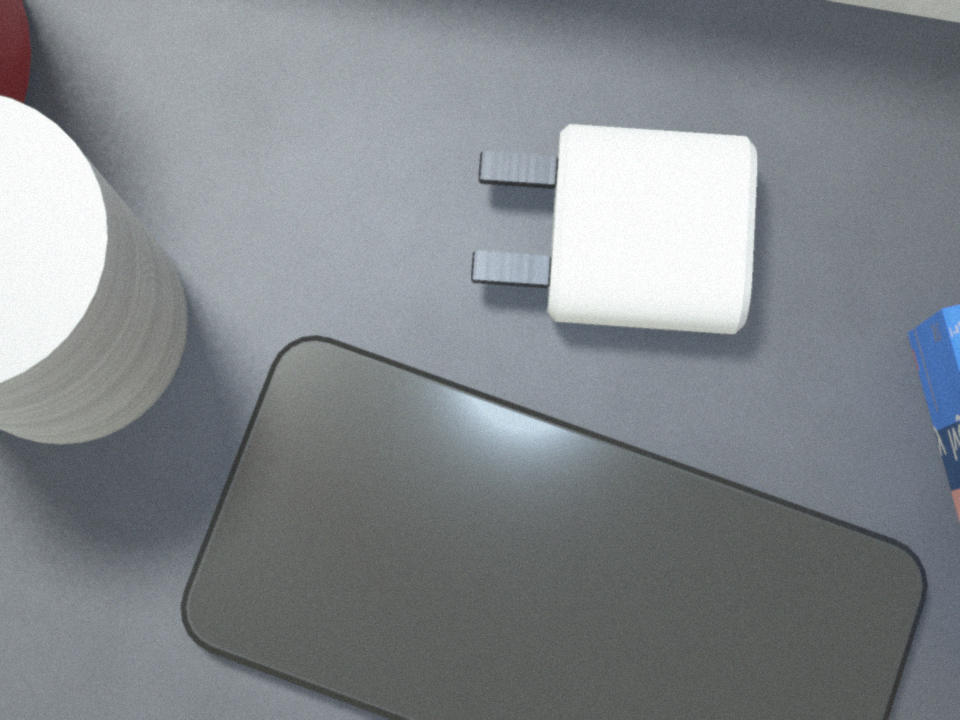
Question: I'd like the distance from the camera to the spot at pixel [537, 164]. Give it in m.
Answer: 0.352 metres

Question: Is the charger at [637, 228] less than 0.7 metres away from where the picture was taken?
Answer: yes

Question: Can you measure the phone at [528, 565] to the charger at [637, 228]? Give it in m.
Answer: 0.074 metres

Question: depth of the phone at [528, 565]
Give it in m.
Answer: 0.342 metres

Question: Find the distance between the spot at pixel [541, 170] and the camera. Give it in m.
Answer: 0.352 metres

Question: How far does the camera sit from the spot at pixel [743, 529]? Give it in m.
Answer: 0.344 metres

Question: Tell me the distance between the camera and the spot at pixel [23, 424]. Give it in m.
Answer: 0.322 metres

